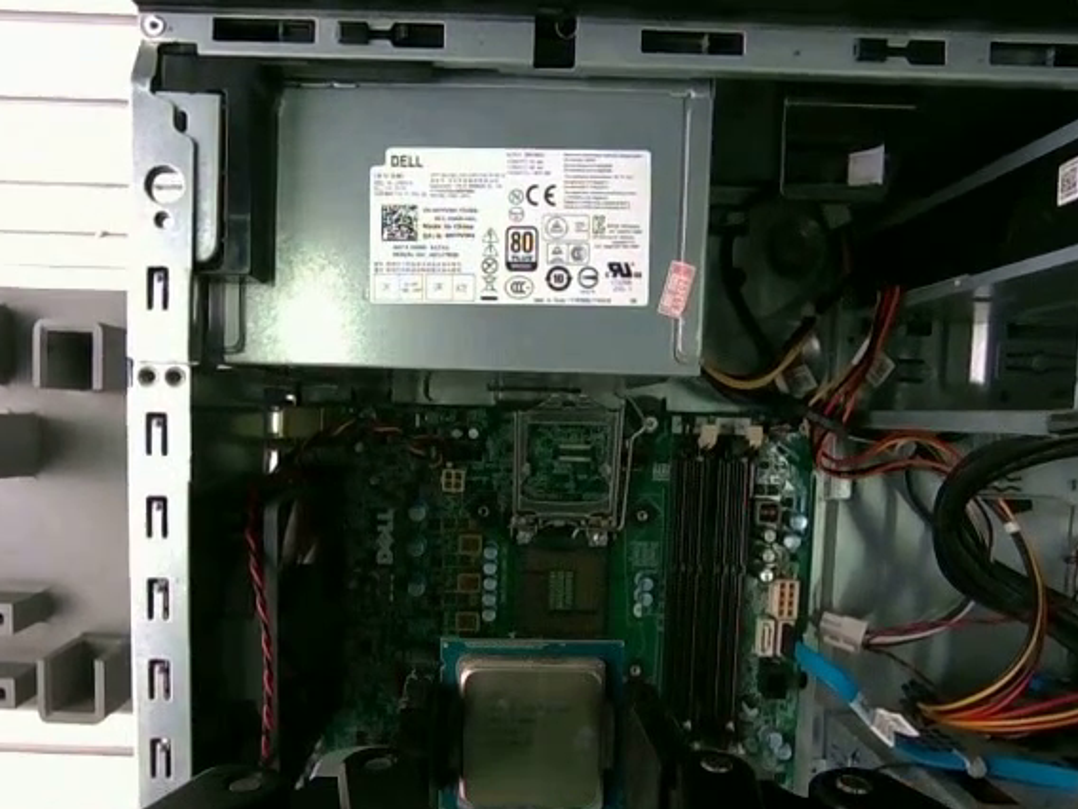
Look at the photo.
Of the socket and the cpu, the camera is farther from the socket.
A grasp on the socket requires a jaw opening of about 5.1 cm.
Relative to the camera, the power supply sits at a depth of 20.8 cm.
